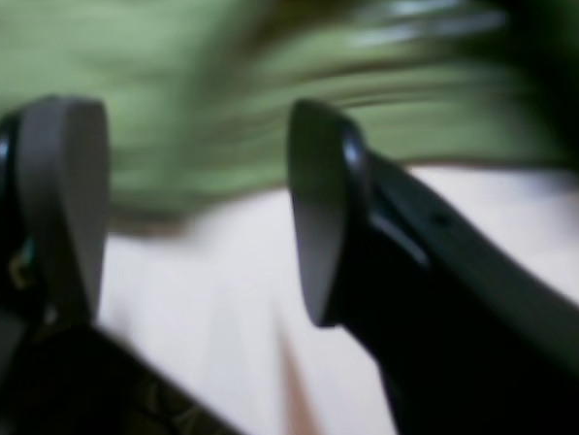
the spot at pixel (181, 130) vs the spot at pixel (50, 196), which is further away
the spot at pixel (181, 130)
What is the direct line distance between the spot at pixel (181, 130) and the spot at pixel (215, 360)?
6.8cm
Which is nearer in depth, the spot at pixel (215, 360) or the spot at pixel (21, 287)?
the spot at pixel (21, 287)
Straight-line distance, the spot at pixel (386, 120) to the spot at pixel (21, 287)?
12.1cm
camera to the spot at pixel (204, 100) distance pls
15.9cm
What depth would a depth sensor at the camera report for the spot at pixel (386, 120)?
17.0cm
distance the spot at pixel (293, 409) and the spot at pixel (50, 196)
10.6cm
